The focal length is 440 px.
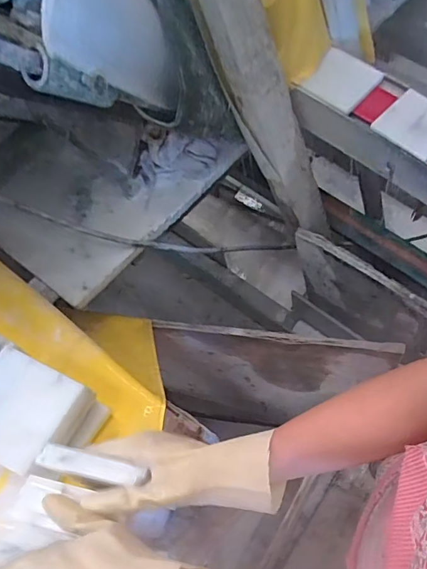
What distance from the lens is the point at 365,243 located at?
0.932 metres

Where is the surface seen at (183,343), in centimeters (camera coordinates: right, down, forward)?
(-4.2, 12.1, 80.8)

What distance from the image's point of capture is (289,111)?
2.426 feet

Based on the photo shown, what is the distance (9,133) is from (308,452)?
2.216 ft

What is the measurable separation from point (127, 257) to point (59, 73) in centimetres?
26.3

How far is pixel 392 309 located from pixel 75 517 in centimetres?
63.9

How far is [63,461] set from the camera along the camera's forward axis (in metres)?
0.401

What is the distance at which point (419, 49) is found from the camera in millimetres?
1321

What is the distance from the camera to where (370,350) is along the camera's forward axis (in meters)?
0.682

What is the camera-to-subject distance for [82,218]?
30.78 inches

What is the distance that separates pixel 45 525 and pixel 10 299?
0.339m

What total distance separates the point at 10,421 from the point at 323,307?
75.5 centimetres

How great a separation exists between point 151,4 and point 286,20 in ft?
0.765

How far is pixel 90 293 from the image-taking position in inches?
28.05

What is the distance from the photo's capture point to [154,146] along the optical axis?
751 millimetres

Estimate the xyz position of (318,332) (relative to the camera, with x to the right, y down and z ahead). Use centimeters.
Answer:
(30.0, 14.8, 118.7)

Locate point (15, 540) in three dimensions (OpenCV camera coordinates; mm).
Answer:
(-164, 223, 373)

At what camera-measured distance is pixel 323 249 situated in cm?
81.6
